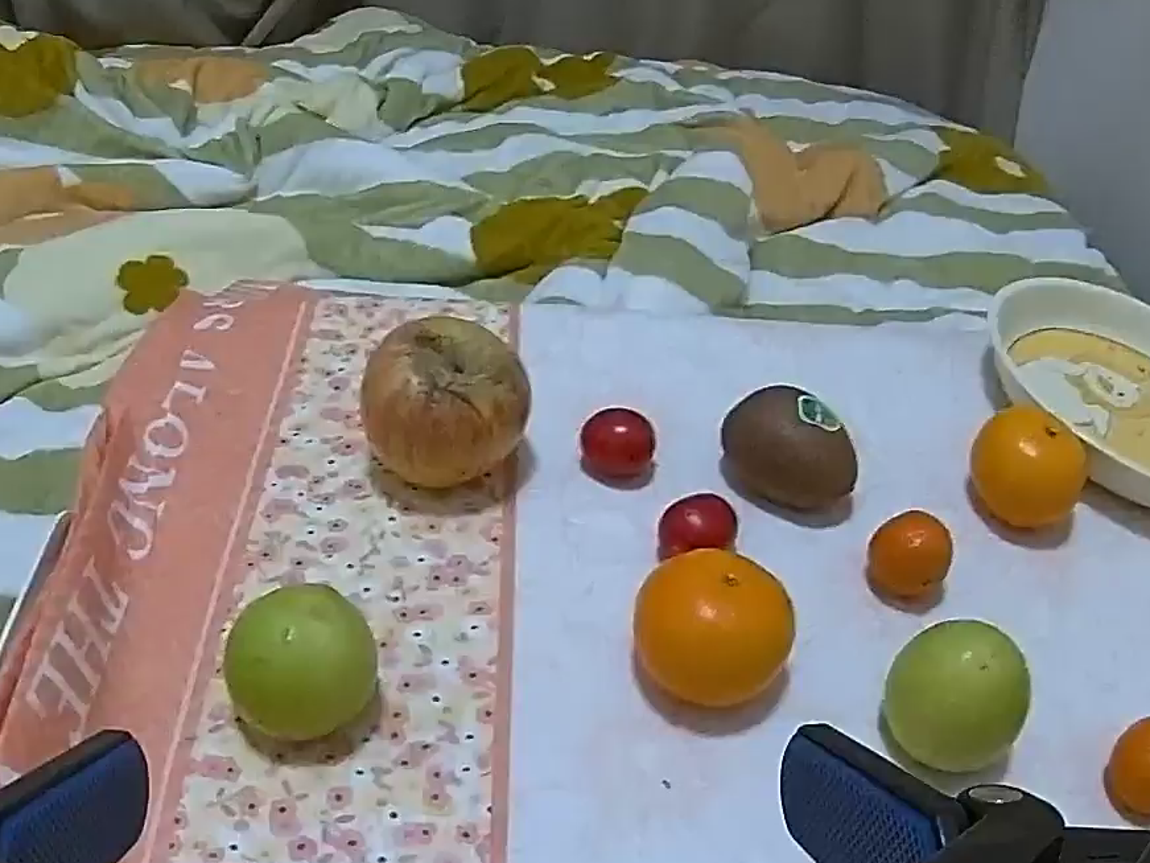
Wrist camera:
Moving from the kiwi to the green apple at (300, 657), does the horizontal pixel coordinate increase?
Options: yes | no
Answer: no
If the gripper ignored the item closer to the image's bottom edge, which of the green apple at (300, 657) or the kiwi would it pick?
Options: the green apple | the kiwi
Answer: the kiwi
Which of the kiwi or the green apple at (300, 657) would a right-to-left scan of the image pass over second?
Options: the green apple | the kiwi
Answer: the green apple
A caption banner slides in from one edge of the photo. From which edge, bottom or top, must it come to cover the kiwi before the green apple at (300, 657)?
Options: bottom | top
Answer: top
